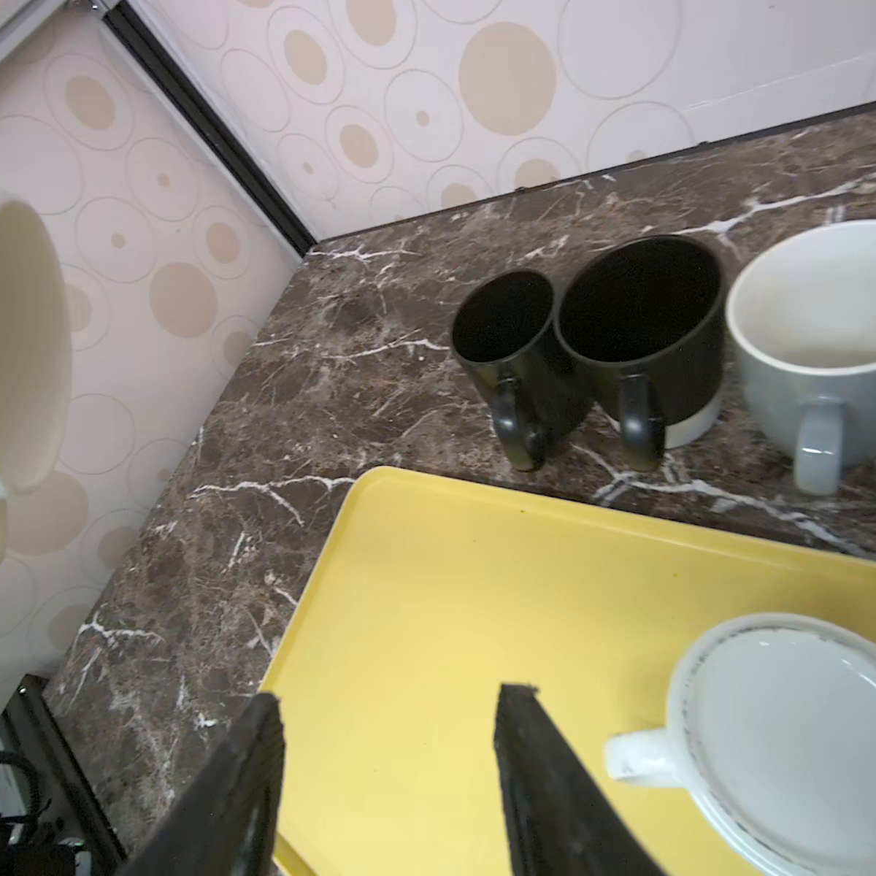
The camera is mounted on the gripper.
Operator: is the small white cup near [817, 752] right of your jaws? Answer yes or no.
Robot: yes
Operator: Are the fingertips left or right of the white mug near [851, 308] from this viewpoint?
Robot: left
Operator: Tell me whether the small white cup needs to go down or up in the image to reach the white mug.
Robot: up
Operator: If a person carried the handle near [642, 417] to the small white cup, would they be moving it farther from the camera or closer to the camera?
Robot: closer
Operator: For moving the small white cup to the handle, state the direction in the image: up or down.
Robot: up
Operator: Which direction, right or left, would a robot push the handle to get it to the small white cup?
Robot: right
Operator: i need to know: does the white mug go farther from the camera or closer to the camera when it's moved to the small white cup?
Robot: closer
